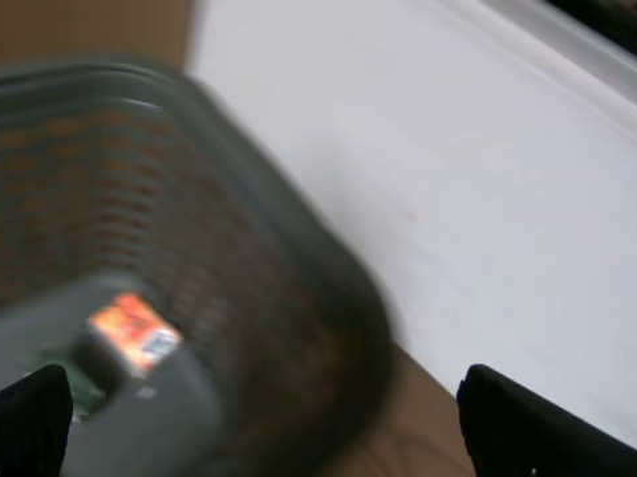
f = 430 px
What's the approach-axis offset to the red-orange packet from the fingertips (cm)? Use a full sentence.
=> Only counting the approach direction, the red-orange packet is forward of the fingertip plane by 27.5 centimetres.
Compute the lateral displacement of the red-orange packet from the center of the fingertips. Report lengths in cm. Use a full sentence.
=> The left/right gap between the gripper fingers and the red-orange packet measures 13.3 centimetres to the left.
